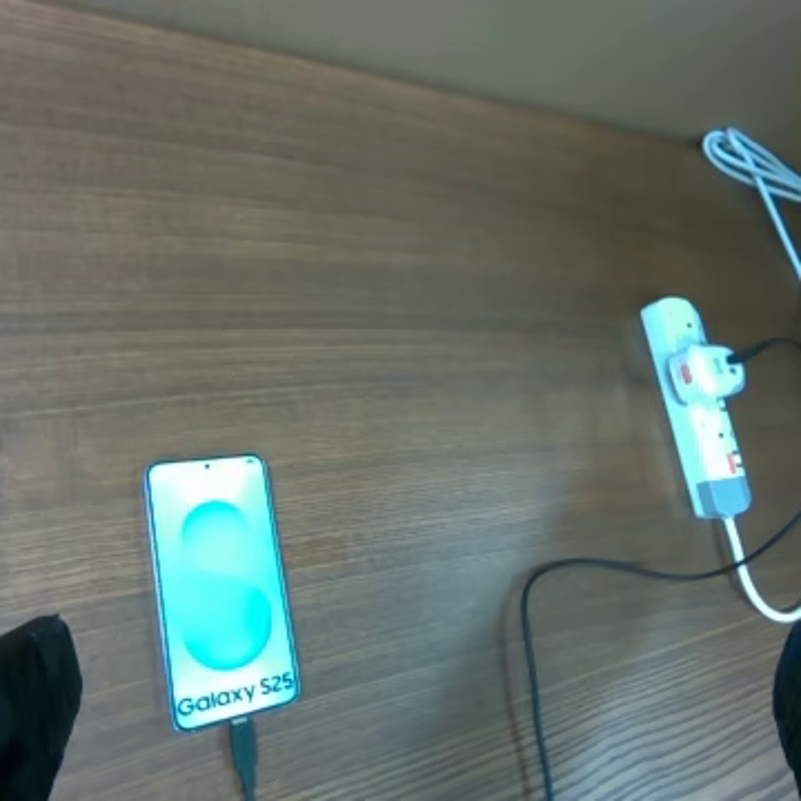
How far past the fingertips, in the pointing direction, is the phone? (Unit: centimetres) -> 24.7
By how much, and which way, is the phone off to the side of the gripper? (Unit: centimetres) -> left 12.2
